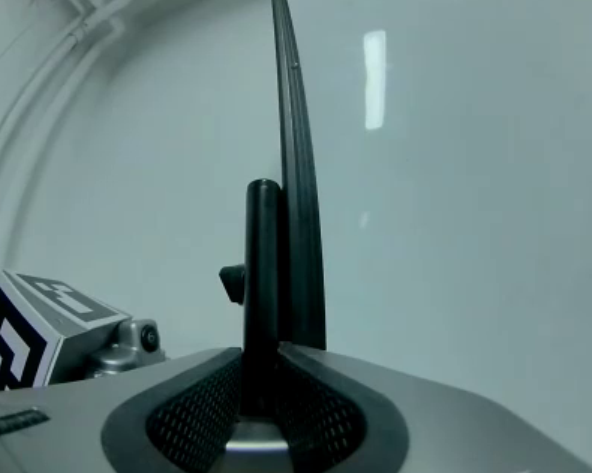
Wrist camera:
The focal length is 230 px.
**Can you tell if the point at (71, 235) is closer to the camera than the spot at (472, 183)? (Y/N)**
N

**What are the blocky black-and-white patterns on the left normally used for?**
Visual tracking by a camera

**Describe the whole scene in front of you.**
A black cylindrical object with a small projection on its side stands between the gripper's fingers, next to a long dark strip. Behind it is a pale, smooth surface, with a bright reflection to the right of the strip. At the left are pale pipes near the top and a box with black-and-white patterns lower down.

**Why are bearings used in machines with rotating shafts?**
They support the shaft and reduce friction as it turns.

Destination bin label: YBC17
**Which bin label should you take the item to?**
YBC17

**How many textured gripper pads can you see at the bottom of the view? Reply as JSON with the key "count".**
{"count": 2}

